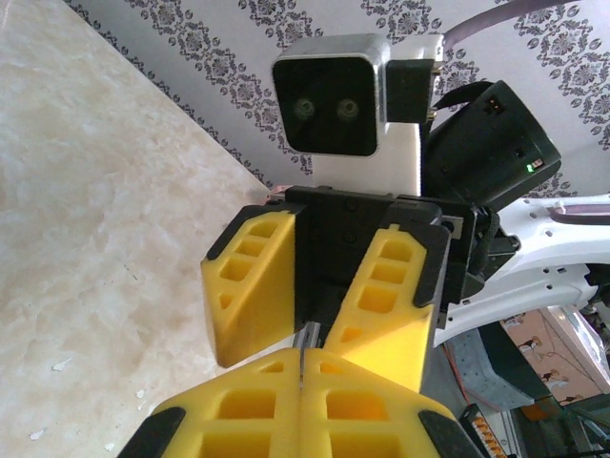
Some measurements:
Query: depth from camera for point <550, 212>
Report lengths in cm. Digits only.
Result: 31.5
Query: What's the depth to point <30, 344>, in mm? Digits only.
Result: 305
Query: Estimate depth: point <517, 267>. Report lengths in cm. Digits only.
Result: 30.7
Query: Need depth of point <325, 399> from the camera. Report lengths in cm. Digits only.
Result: 6.8
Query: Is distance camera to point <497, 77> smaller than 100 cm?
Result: yes
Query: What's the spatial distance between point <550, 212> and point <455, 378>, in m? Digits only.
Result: 0.539
